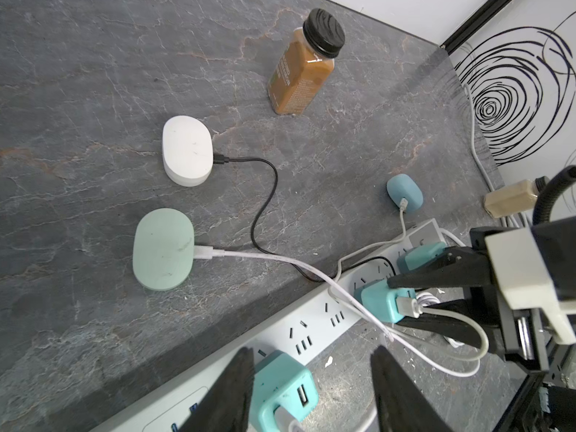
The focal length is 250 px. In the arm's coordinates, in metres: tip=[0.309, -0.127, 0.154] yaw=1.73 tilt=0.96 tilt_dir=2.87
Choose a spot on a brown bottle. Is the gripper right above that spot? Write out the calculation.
Brown bottle: pixel (305, 66)
Going straight down, the gripper lands at: (223, 334)
Error right in the image ≈ 0.035 m
Error up in the image ≈ 0.237 m
Image right, in the arm's axes = (cos(yaw), sin(yaw)) = (cos(1.73), sin(1.73)) = (-0.159, 0.987)
Image up, in the arm's axes = (-sin(yaw), cos(yaw)) = (-0.987, -0.159)
Move = error right * image right + error up * image up = 0.035 * (-0.159, 0.987) + 0.237 * (-0.987, -0.159) = (-0.239, -0.003) m
Target = tip + move = (0.309, -0.127) + (-0.239, -0.003) = (0.070, -0.130) m
Distance to move = sqrt((-0.239)^2 + (-0.003)^2) = 0.239 m
Lined up (within 0.02 m)? 0.239 >= 0.02, so no
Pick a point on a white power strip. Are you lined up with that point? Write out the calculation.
White power strip: pixel (315, 323)
Going straight down, the gripper lands at: (223, 334)
Error right in the image ≈ 0.080 m
Error up in the image ≈ 0.007 m
Image right, in the arm's axes = (cos(yaw), sin(yaw)) = (cos(1.73), sin(1.73)) = (-0.159, 0.987)
Image up, in the arm's axes = (-sin(yaw), cos(yaw)) = (-0.987, -0.159)
Move = error right * image right + error up * image up = 0.080 * (-0.159, 0.987) + 0.007 * (-0.987, -0.159) = (-0.020, 0.078) m
Target = tip + move = (0.309, -0.127) + (-0.020, 0.078) = (0.289, -0.049) m
Distance to move = sqrt((-0.020)^2 + 0.078^2) = 0.081 m
Lined up (within 0.02 m)? 0.081 >= 0.02, so no
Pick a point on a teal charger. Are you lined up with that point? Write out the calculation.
Teal charger: pixel (285, 387)
Going straight down, the gripper lands at: (223, 334)
Error right in the image ≈ 0.030 m
Error up in the image ≈ -0.028 m
Image right, in the arm's axes = (cos(yaw), sin(yaw)) = (cos(1.73), sin(1.73)) = (-0.159, 0.987)
Image up, in the arm's axes = (-sin(yaw), cos(yaw)) = (-0.987, -0.159)
Move = error right * image right + error up * image up = 0.030 * (-0.159, 0.987) + (-0.028) * (-0.987, -0.159) = (0.023, 0.034) m
Target = tip + move = (0.309, -0.127) + (0.023, 0.034) = (0.332, -0.093) m
Distance to move = sqrt(0.023^2 + 0.034^2) = 0.041 m
Lined up (within 0.02 m)? 0.041 >= 0.02, so no
